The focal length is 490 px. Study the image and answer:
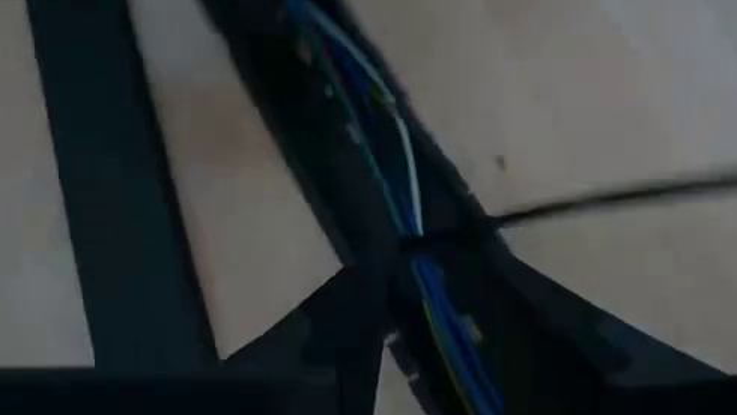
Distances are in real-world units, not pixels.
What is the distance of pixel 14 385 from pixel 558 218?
0.679ft

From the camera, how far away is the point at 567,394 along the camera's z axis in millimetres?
65

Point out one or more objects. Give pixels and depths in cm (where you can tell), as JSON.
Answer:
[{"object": "thin black ziptie", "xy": [656, 191], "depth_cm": 20.8}, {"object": "cables", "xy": [355, 56]}]

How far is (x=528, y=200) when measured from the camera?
21.6 centimetres

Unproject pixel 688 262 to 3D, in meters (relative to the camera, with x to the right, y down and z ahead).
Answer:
(0.135, 0.023, 0.201)

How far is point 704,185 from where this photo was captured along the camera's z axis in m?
0.205

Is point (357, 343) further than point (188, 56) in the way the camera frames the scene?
No

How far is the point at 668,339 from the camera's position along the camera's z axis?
0.198m

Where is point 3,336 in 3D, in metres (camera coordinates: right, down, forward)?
(-0.177, 0.062, 0.245)

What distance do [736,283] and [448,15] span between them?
0.174 m

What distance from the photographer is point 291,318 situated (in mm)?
74

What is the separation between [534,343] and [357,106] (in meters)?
0.174

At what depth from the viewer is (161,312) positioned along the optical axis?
0.751ft

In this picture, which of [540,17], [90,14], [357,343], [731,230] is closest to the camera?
[357,343]

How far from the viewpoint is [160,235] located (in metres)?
0.235

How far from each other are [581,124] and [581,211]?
4.0 cm

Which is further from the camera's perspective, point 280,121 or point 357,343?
point 280,121

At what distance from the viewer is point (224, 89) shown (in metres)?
0.247
